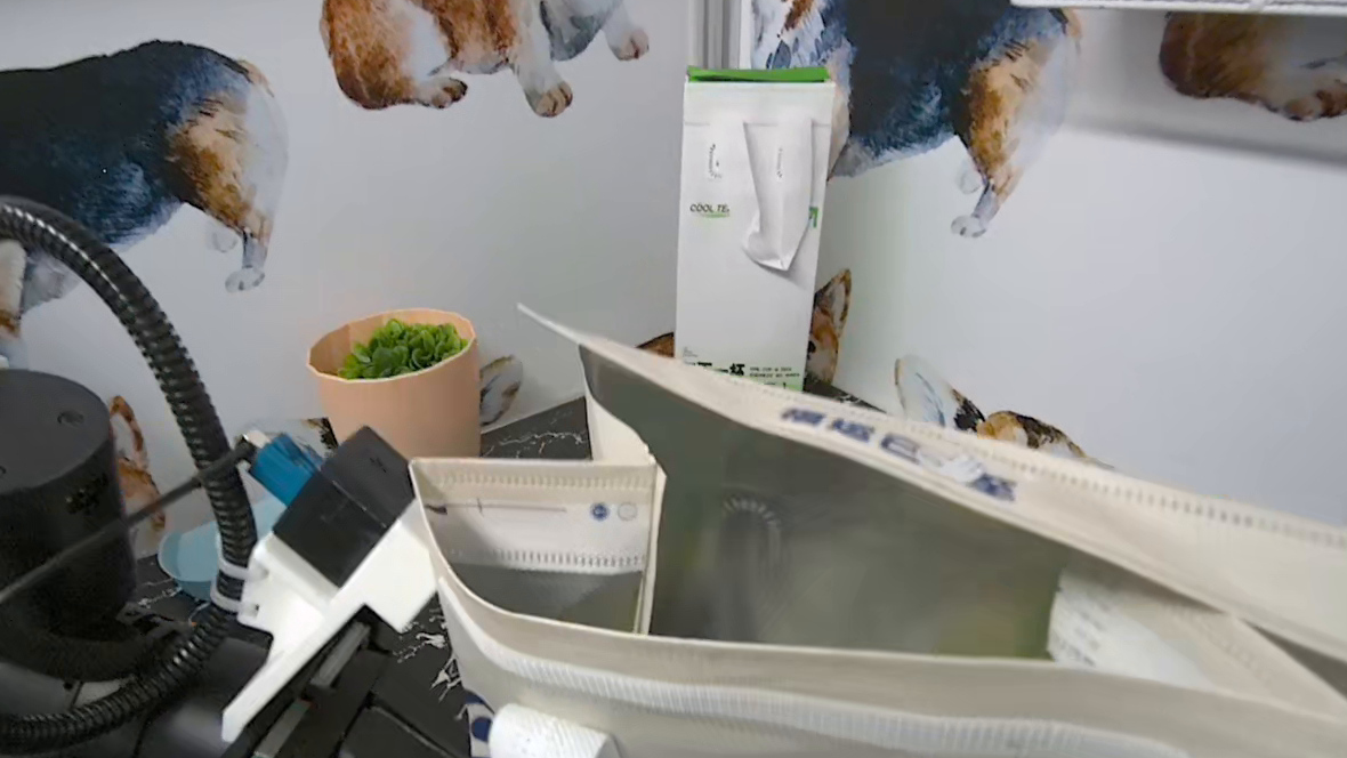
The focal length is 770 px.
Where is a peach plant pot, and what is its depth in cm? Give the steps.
Location: (424, 411)
Edge pixels: (317, 384), (478, 381)
Apparent span = sqrt((478 - 317)**2 + (384 - 381)**2) = 161 px
Actual span ~ 12.0 cm
Distance = focal length * actual span / apparent span = 770 * 12.0 / 161 = 57.4 cm
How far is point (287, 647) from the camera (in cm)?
21.8
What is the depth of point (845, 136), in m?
0.713
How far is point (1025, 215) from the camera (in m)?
0.598
